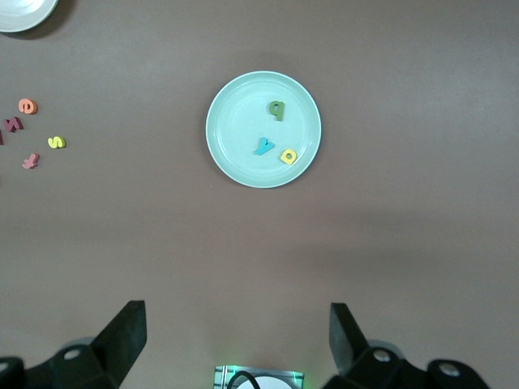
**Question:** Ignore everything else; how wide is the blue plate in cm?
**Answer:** 19.8 centimeters.

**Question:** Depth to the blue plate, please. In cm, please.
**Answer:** 55.3 centimeters.

